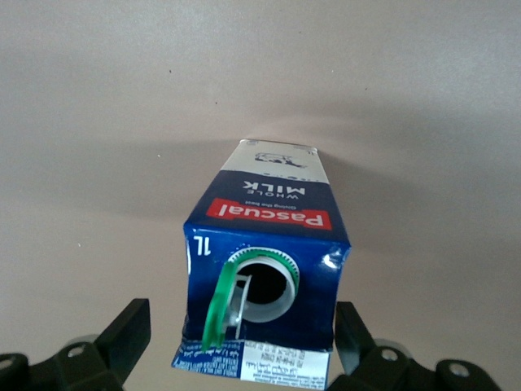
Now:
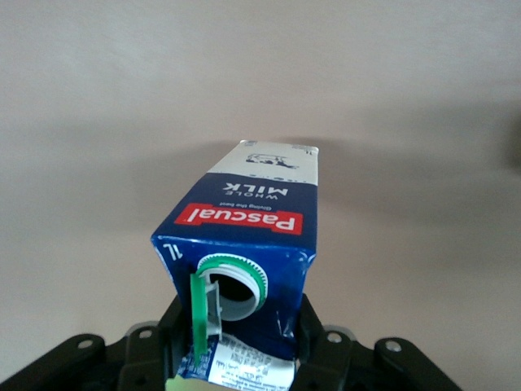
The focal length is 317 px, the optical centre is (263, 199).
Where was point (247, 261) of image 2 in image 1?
moved
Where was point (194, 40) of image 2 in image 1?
[474, 119]
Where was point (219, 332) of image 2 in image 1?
moved
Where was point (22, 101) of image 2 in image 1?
[226, 143]
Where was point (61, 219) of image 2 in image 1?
hidden
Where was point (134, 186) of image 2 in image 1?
hidden
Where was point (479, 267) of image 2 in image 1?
out of view
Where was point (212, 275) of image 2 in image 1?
moved
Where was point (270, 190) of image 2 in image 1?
moved
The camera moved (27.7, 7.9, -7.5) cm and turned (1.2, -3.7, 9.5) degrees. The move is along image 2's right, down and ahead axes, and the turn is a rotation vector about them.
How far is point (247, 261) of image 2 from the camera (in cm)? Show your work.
Match in image 1: it moved, so can't triangulate
Estimated depth ≈ 12.0 cm
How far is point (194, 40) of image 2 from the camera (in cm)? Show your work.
Match in image 1: (474, 119)
Lens distortion: small
Without the rotation = (474, 119) rotated by (-1.2, 3.7, -9.5) degrees = (487, 86)
Parallax in x = 487 - 194 = 293 px
Pixels from centre = 487 - 263 = 224 px
Depth = (focal length × move right - pixels from centre × move ahead) / parallax = (317 × 27.7 - 224 × (-7.5)) / 293 = (8780.9 - (-1680)) / 293 = 10460.9 / 293 = 35.7 cm
